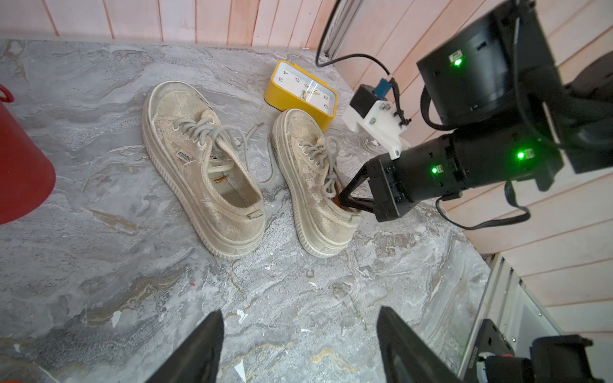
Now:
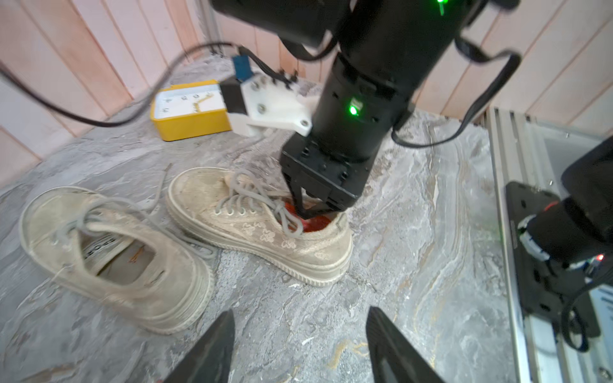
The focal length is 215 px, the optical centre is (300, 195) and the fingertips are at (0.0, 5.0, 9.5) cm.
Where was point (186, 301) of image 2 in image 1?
[249, 243]
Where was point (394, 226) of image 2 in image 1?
[397, 292]
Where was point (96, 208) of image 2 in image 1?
[225, 130]
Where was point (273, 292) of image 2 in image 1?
[296, 278]
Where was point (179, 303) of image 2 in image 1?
[245, 240]
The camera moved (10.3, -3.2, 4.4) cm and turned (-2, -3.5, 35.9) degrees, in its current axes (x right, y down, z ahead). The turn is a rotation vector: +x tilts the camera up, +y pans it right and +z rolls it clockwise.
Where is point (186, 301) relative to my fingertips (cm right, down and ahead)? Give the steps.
Match in image 1: (249, 243)
Lens distortion: small
Without the rotation = (249, 243) rotated by (2, 3.5, -35.9) degrees = (297, 252)
Shift in x = 297 - 186 = 111 px
Pixels from centre = 297 - 300 = -3 px
Depth = (focal length * move right - pixels from centre * move ahead) / shift = (215 * 10.3 - (-3) * 4.4) / 111 = (2214.5 - (-13.2)) / 111 = 2227.7 / 111 = 20.1 cm
Right of the camera: about -10.7 cm
Down from the camera: about 9.2 cm
Offset = (right, down, depth) - fingertips = (-10.7, 9.2, 20.1) - (0.0, 5.0, 9.5) = (-10.7, 4.2, 10.6) cm
If I closed now, would that point be between the fingertips? no
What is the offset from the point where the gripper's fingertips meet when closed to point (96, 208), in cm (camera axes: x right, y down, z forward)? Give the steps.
Match in image 1: (225, 130)
Lens distortion: small
Without the rotation = (225, 130) rotated by (2, 3.5, -35.9) degrees = (213, 176)
Shift in x = 213 - 96 = 117 px
Pixels from centre = 213 - 300 = -87 px
Depth = (focal length * move right - pixels from centre * move ahead) / shift = (215 * 10.3 - (-87) * 4.4) / 117 = (2214.5 - (-382.8)) / 117 = 2597.3 / 117 = 22.2 cm
Right of the camera: about -21.2 cm
Down from the camera: about 1.2 cm
Offset = (right, down, depth) - fingertips = (-21.2, 1.2, 22.2) - (0.0, 5.0, 9.5) = (-21.2, -3.8, 12.7) cm
If I closed now, would that point be between the fingertips? no
